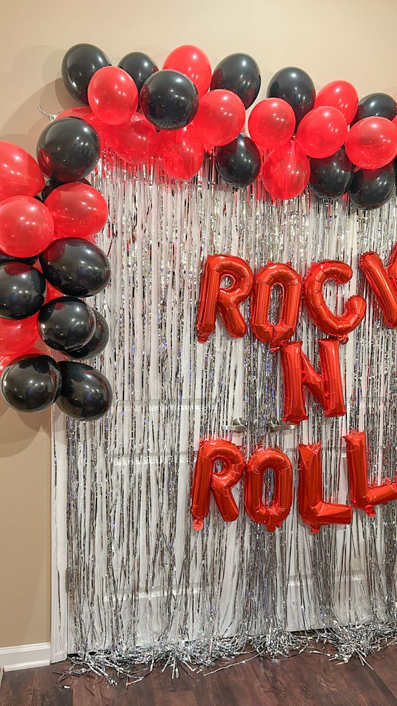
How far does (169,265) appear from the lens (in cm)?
200

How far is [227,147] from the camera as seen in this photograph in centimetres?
185

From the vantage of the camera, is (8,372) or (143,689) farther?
(143,689)

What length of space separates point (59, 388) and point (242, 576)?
1175 mm

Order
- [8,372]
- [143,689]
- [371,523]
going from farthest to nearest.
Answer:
1. [371,523]
2. [143,689]
3. [8,372]

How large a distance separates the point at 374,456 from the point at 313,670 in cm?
90

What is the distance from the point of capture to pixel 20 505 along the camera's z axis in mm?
1990

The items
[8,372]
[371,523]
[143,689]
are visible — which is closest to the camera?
[8,372]

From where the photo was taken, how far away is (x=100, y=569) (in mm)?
2057

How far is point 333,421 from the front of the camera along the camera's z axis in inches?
87.4

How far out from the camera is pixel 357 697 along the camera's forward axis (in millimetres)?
1947

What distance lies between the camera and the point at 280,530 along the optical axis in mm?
2213

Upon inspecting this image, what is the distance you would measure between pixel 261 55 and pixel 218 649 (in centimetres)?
240

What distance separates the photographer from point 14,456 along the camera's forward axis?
197 cm

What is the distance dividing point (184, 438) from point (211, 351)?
0.37 meters

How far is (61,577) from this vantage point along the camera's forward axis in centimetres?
203

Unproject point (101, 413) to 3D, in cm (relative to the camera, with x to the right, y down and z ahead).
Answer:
(-32, 20, 169)

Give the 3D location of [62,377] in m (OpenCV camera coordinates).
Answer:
(-0.44, 0.08, 1.68)

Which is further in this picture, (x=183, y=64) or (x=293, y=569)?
(x=293, y=569)

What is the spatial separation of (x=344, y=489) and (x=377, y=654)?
69cm

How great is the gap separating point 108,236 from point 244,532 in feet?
4.36

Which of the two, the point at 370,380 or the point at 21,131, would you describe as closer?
the point at 21,131

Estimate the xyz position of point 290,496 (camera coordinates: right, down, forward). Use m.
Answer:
(0.38, 0.60, 2.13)
